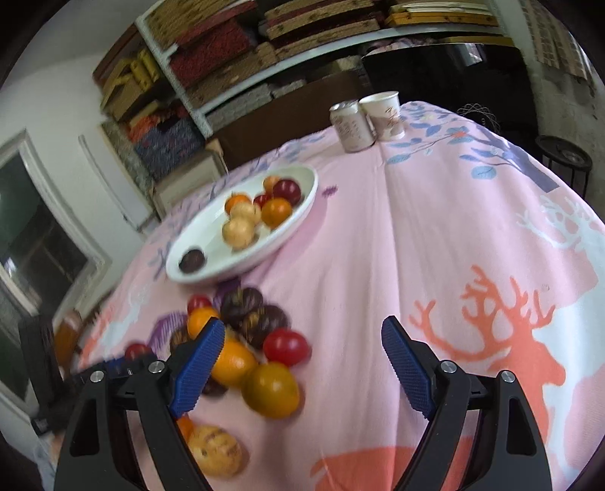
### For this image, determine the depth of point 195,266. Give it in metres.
~0.294 metres

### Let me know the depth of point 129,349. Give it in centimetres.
~18.8 centimetres

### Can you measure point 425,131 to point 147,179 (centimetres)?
~174.8 centimetres

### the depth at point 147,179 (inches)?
~53.7 inches

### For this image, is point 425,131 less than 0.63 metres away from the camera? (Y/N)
Y

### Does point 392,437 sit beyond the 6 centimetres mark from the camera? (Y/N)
Y

